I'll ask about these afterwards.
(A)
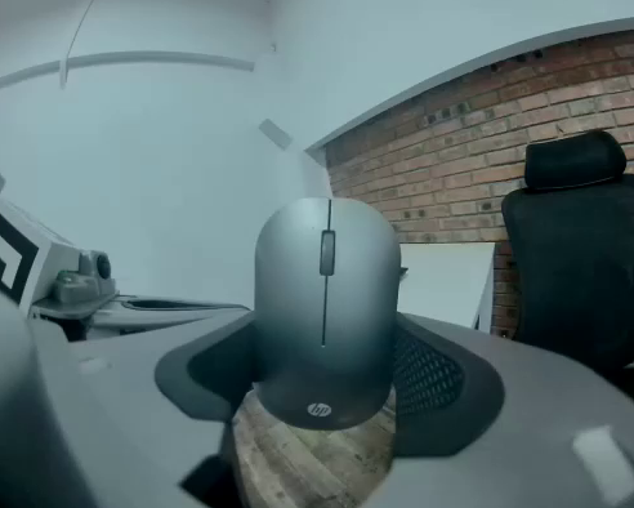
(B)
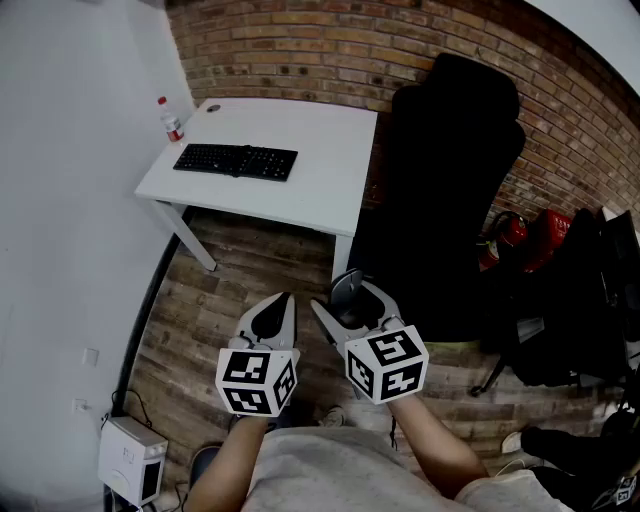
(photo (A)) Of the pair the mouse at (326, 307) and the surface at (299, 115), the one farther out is the surface at (299, 115).
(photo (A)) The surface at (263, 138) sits 40.9 inches from the camera.
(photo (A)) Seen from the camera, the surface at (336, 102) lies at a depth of 32.0 inches.
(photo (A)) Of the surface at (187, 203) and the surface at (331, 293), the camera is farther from the surface at (187, 203).
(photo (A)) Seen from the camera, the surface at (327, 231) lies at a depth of 3.0 inches.
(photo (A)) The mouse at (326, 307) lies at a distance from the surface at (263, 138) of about 49.0 inches.
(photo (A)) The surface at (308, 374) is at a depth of 3.1 inches.
